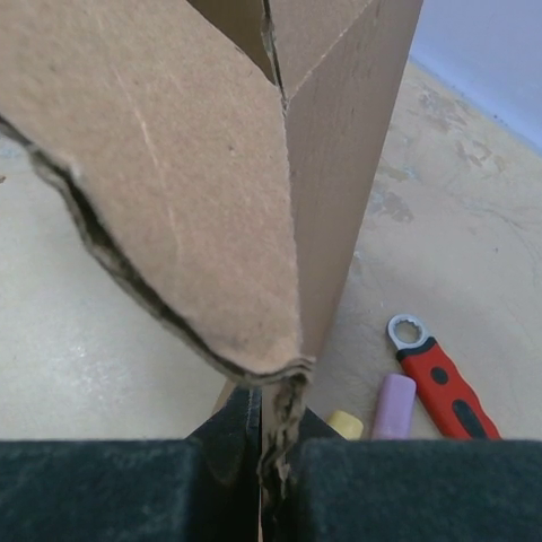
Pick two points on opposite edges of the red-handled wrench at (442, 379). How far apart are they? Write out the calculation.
True span ≈ 3.5 cm
Edges: (418, 395), (457, 370)
Span in pixels = √((457 - 418)² + (395 - 370)²) = 46 px
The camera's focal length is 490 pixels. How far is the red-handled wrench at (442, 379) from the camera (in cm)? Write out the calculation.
Depth = focal length × true span / span in pixels = 490 × 3.5 / 46 = 37.3 cm
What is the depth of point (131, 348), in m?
0.362
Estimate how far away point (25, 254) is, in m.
0.400
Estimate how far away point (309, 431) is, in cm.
9.3
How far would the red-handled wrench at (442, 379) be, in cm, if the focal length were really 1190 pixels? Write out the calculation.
Depth = focal length × true span / span in pixels = 1190 × 3.5 / 46 = 90.5 cm
